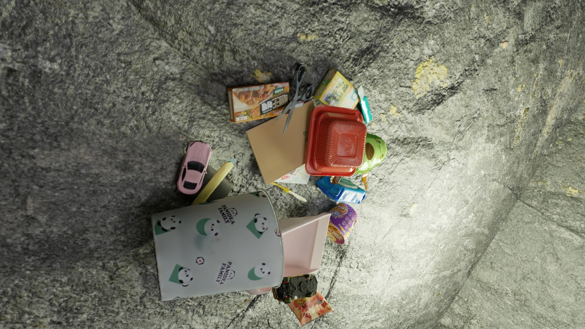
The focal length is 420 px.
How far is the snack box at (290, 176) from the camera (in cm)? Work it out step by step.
Edges: (273, 181), (305, 165)
Actual span ≈ 9.6 cm
Span in the image = √((305 − 273)² + (181 − 165)²) = 36 px
Distance from the camera = focal length × actual span / span in the image = 420 × 9.6 / 36 = 112.0 cm
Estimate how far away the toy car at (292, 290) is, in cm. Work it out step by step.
Edges: (273, 294), (317, 281)
Actual span ≈ 13.2 cm
Span in the image = √((317 − 273)² + (294 − 281)²) = 46 px
Distance from the camera = focal length × actual span / span in the image = 420 × 13.2 / 46 = 120.5 cm
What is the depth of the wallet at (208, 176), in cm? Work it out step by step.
Edges: (176, 193), (225, 175)
Actual span ≈ 12.2 cm
Span in the image = √((225 − 176)² + (193 − 175)²) = 52 px
Distance from the camera = focal length × actual span / span in the image = 420 × 12.2 / 52 = 98.5 cm
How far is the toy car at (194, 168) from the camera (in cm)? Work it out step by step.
Edges: (201, 141), (186, 195)
Actual span ≈ 12.2 cm
Span in the image = √((201 − 186)² + (195 − 141)²) = 56 px
Distance from the camera = focal length × actual span / span in the image = 420 × 12.2 / 56 = 91.5 cm
